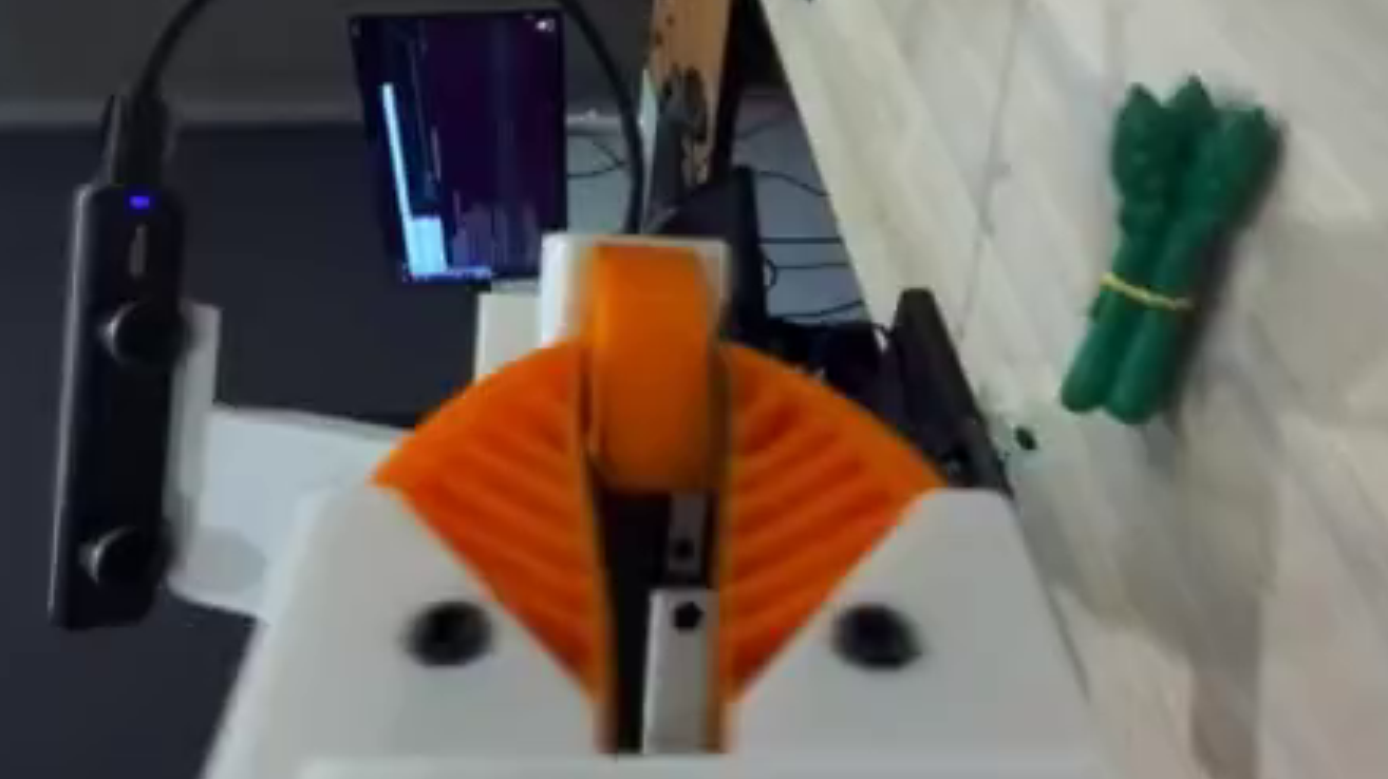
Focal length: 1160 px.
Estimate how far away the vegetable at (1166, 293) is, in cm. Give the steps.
Physical size ≈ 9.2 cm
Endpoints: (1141, 423), (1206, 90)
Apparent size = √((1206 - 1141)² + (423 - 90)²) = 339 px
Distance from the camera = focal length · physical size / apparent size = 1160 · 9.2 / 339 = 31.5 cm
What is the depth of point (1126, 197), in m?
0.302
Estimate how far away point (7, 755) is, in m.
2.208
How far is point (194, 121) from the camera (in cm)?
396.5
